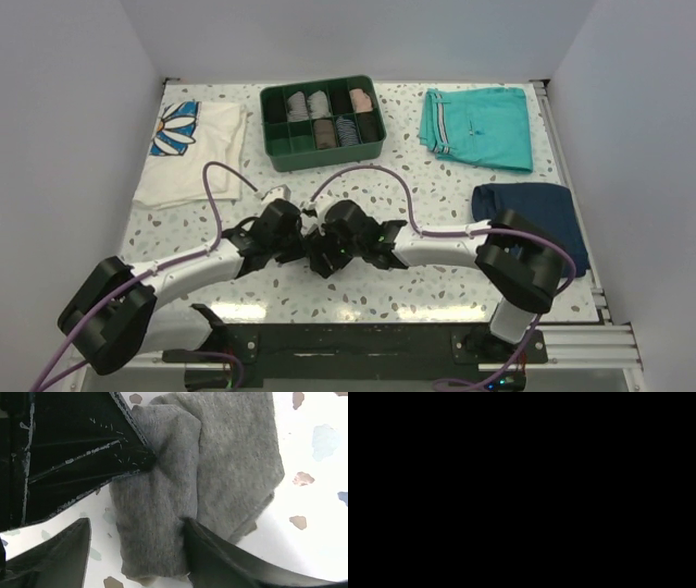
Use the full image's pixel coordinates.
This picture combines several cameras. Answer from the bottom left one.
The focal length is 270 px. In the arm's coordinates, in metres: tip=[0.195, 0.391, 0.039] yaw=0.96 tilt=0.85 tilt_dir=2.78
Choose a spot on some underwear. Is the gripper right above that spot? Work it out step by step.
Underwear: at (221, 460)
Spot straight below the gripper: (136, 523)
Gap right in the picture ≈ 0.046 m
Gap up in the picture ≈ 0.036 m
Picture right, in the arm's axes = (cos(yaw), sin(yaw)) = (cos(0.96), sin(0.96)) = (0.574, 0.819)
Picture up, in the arm's axes = (-sin(yaw), cos(yaw)) = (-0.819, 0.574)
Move = gap right × picture right + gap up × picture up = 0.046 × (0.574, 0.819) + 0.036 × (-0.819, 0.574) = (-0.003, 0.058) m
Target = tip + move = (0.195, 0.391) + (-0.003, 0.058) = (0.192, 0.449) m
Distance to move = √((-0.003)² + 0.058²) = 0.058 m
Lined up (within 0.02 m)? 0.058 ≥ 0.02, so no
